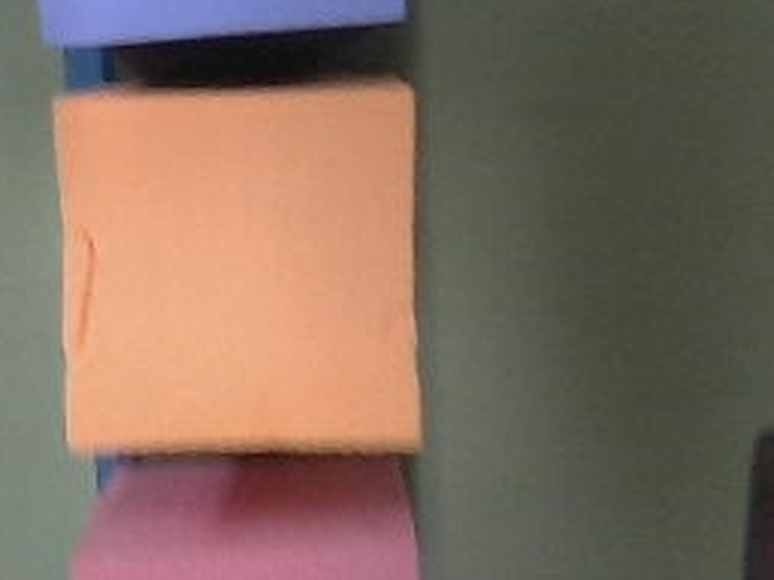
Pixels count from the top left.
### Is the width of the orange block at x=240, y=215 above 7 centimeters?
no

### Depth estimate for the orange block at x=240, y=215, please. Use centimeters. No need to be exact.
roughly 21 centimeters

